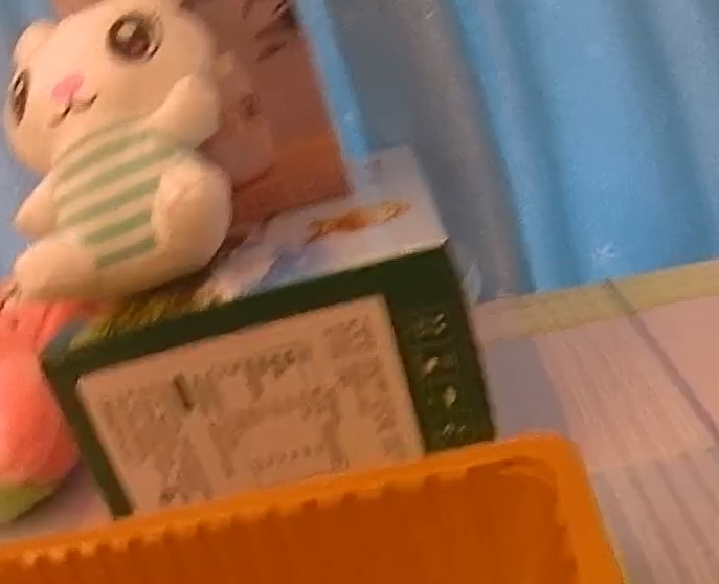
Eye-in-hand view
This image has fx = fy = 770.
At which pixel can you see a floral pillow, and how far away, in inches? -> The camera can't see the floral pillow from here.
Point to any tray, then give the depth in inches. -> <274, 534>, 11.2 inches
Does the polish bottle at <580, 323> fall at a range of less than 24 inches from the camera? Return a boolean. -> This image doesn't seem to have a polish bottle in it.
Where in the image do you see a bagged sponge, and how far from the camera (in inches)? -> I don't see any bagged sponge in this image.
